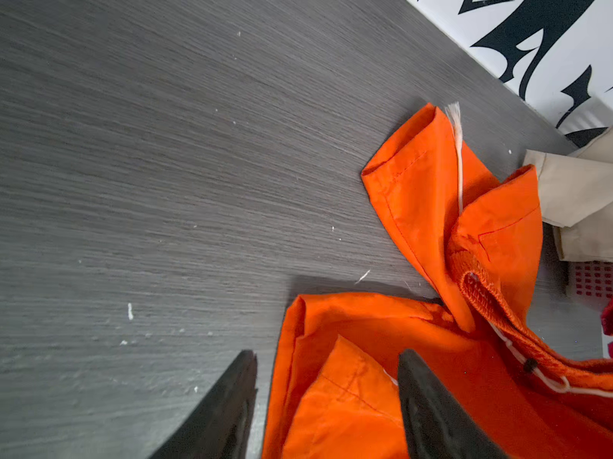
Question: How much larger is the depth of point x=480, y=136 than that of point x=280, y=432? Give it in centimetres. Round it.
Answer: 16 cm

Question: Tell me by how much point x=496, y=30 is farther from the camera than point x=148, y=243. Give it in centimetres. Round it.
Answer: 19 cm

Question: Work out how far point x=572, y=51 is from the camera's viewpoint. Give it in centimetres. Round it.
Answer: 37 cm

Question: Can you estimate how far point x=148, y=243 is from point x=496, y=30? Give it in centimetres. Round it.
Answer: 53 cm

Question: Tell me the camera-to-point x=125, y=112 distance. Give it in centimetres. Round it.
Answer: 18 cm

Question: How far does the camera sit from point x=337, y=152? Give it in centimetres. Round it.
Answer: 25 cm

